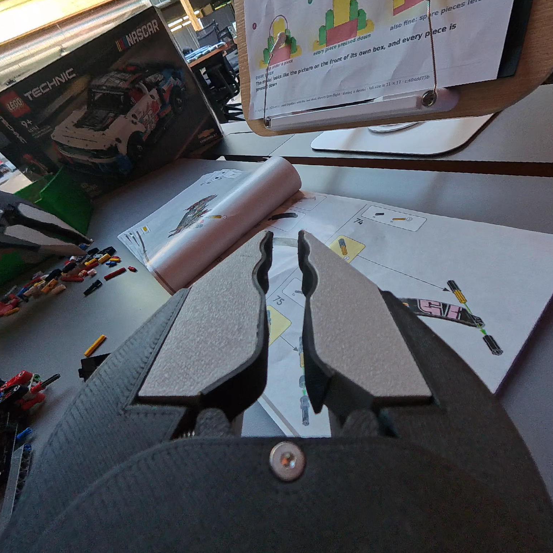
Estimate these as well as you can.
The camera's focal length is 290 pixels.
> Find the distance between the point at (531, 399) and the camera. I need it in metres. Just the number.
0.132
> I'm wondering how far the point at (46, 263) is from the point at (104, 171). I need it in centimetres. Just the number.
28.7
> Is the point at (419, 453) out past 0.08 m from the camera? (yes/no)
no
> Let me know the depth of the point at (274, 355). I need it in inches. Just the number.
8.0
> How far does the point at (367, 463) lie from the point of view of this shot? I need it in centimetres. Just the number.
5.1
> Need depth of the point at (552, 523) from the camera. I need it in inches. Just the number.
1.9
